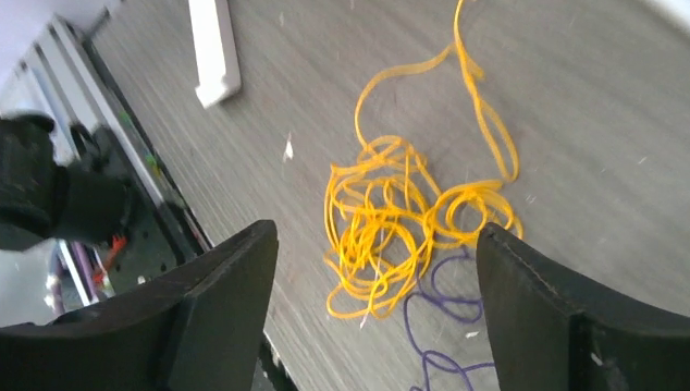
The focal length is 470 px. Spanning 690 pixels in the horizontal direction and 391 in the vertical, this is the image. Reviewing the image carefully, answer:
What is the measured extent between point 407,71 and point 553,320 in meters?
0.273

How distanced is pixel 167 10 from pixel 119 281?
10.83 inches

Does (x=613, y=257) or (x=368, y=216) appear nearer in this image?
(x=613, y=257)

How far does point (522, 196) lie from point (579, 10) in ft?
0.402

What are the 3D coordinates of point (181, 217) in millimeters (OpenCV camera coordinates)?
(-139, 18, 417)

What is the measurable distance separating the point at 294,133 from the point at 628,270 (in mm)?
248

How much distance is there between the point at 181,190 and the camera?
424mm

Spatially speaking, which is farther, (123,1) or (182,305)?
(123,1)

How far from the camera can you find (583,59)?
0.881ft

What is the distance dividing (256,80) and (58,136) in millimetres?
272

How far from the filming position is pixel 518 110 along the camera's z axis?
0.283m

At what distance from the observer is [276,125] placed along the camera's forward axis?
38.2 cm

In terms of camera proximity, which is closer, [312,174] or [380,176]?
[380,176]

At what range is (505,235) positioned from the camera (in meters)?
0.125

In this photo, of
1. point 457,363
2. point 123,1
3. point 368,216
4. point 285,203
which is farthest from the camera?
point 123,1

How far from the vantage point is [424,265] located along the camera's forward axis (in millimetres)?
294

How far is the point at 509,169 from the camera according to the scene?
0.279m

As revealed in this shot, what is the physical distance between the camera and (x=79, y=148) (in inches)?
19.19

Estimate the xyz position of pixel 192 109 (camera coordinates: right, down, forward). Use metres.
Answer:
(-0.139, -0.079, 0.439)

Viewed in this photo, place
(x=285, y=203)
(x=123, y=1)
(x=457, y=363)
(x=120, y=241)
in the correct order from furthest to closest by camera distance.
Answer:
(x=123, y=1), (x=120, y=241), (x=285, y=203), (x=457, y=363)

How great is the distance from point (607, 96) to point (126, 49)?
473 millimetres

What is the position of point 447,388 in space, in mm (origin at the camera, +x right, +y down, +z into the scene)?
(60, 112, 273)

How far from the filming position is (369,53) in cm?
35.0
